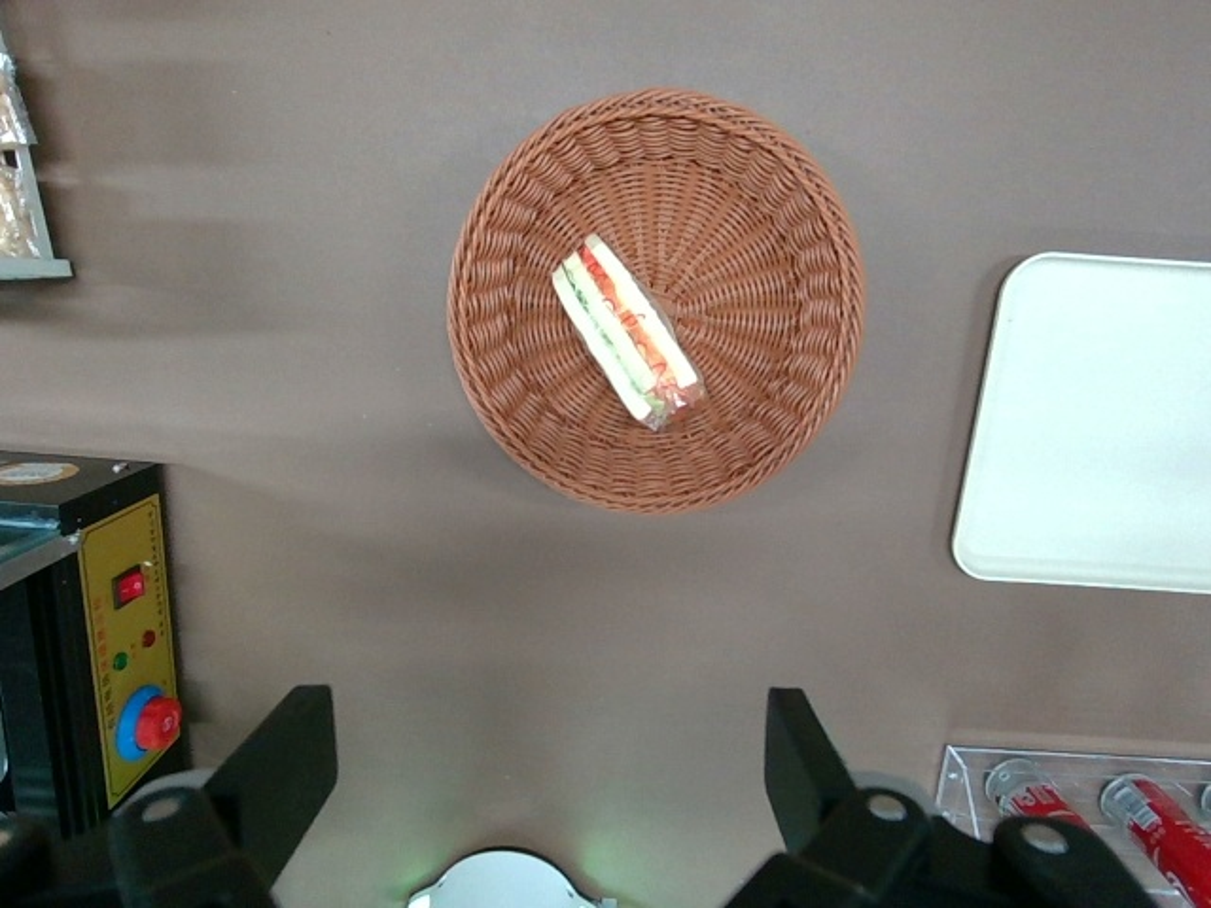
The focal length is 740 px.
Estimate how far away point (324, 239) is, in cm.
56.0
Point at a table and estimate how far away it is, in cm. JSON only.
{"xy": [341, 570], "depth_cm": 63.1}
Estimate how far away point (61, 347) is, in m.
0.585
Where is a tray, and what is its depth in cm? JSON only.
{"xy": [1096, 426], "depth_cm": 58.6}
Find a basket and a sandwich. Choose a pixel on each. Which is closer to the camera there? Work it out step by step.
Basket: at (755, 426), depth ≈ 56.5 cm
Sandwich: at (625, 330), depth ≈ 48.2 cm
Compare the depths: 48.2 < 56.5
Closer: sandwich
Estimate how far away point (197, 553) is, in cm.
62.9
